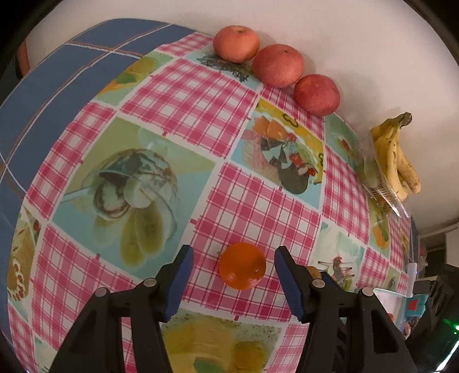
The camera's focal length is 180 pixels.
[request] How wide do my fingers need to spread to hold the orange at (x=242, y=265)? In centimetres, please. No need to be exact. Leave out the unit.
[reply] 3
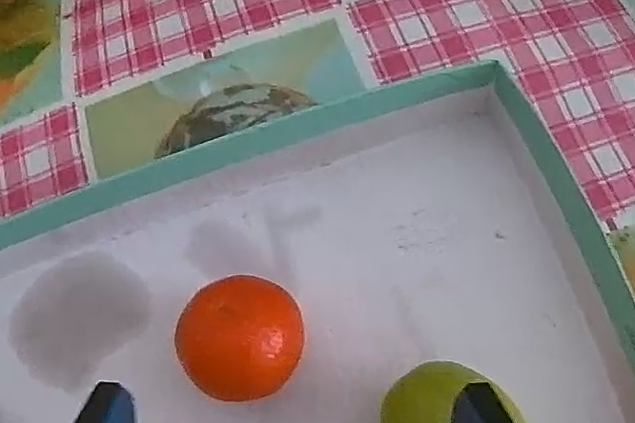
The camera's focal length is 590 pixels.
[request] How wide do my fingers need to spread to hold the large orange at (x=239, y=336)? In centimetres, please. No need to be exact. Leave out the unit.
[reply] 4
